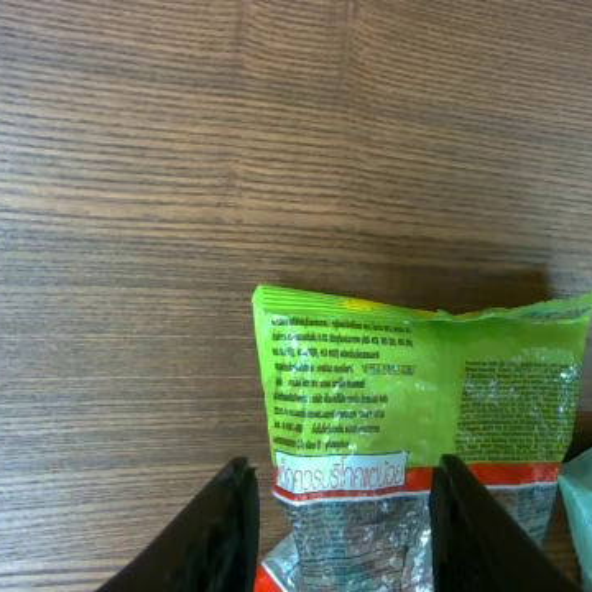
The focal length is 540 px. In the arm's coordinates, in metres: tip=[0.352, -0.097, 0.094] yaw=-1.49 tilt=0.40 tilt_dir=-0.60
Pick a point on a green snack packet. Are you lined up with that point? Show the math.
Green snack packet: at (421, 395)
Going straight down, the gripper lands at: (280, 366)
Offset right in the picture ≈ 0.049 m
Offset up in the picture ≈ -0.013 m
Picture right, in the arm's axes = (cos(yaw), sin(yaw)) = (cos(-1.49), sin(-1.49)) = (0.081, -0.997)
Picture up, in the arm's axes = (-sin(yaw), cos(yaw)) = (0.997, 0.081)
Move = offset right × picture right + offset up × picture up = 0.049 × (0.081, -0.997) + (-0.013) × (0.997, 0.081) = (-0.009, -0.050) m
New position = tip + move = (0.352, -0.097) + (-0.009, -0.050) = (0.343, -0.147) m
Length of the move = √((-0.009)² + (-0.050)²) = 0.051 m
Lined up (within 0.02 m)? 0.051 ≥ 0.02, so no
